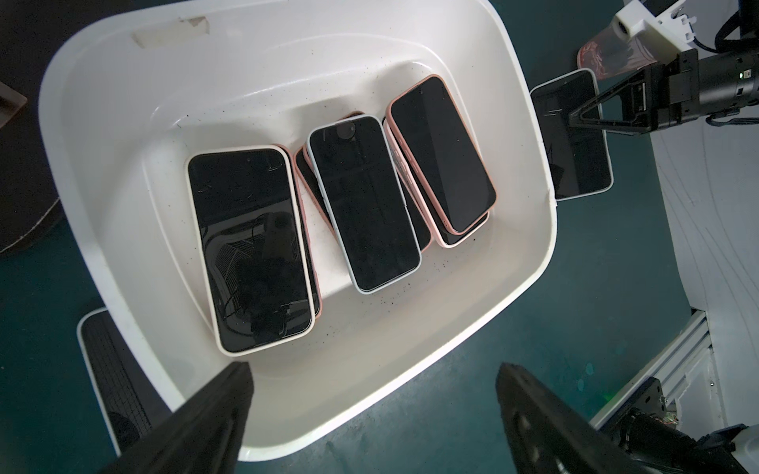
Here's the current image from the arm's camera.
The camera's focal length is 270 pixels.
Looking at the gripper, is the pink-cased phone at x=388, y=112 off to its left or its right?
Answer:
Right
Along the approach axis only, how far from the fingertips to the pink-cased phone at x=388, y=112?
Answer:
8.3 in
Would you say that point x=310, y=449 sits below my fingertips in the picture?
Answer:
Yes
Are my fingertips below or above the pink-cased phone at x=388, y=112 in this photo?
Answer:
Below
